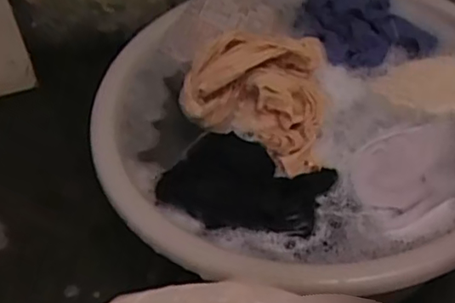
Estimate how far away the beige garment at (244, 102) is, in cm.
66.1
